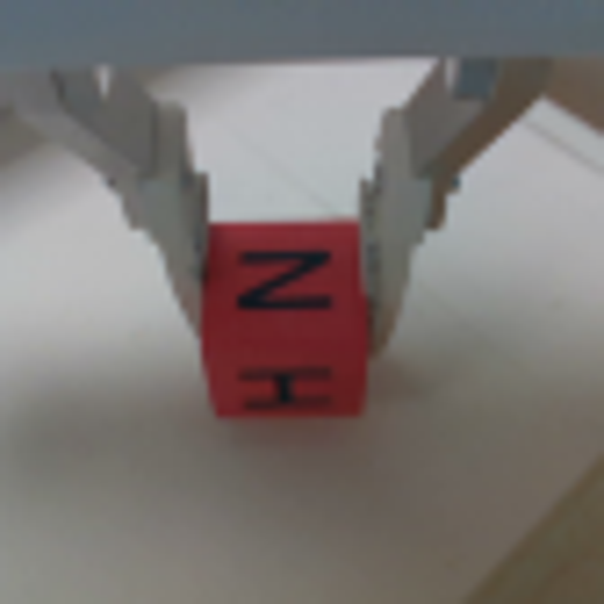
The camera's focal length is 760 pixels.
Does the point at [427, 557] appear closer to the camera than the point at [435, 262] in this picture? (yes/no) Yes.
For the log: distance between the point at [377, 463] and the point at [118, 506], in cm? Reply in plain English. The vector from the point at [377, 463] to the point at [118, 506] has a length of 6.3 centimeters.
Distance from camera: which is greater, the point at [571, 176] or the point at [255, 578]? Reply in plain English. In this photo, of the point at [571, 176] and the point at [255, 578], the more distant one is the point at [571, 176].
Can you tell how far the point at [118, 506] is from the camera, in cm? Reply in plain English. The distance between the lens and the point at [118, 506] is 18.2 centimeters.
What's the 3D distance the point at [427, 557] to the point at [550, 492], in cm? Reply in plain English. The actual distance between the point at [427, 557] and the point at [550, 492] is close to 3.2 centimeters.
depth of the point at [377, 463]
Measure in cm. Reply in plain English. The camera is separated from the point at [377, 463] by 18.6 centimeters.
Range to the point at [550, 492], in cm? Reply in plain English. From the viewpoint of this photo, the point at [550, 492] is 17.7 centimeters away.
